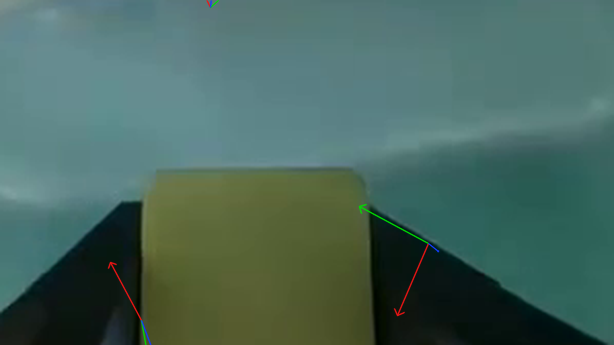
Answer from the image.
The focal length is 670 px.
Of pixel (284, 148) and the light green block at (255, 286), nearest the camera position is the light green block at (255, 286).
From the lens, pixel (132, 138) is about 163 millimeters away.
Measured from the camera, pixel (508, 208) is 159 millimeters away.
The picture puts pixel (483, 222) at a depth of 159 millimeters.
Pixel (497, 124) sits 158 millimeters from the camera.
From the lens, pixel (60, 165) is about 174 millimeters away.
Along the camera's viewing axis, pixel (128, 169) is 175 millimeters out.
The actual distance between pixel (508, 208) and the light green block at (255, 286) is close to 89 millimeters.
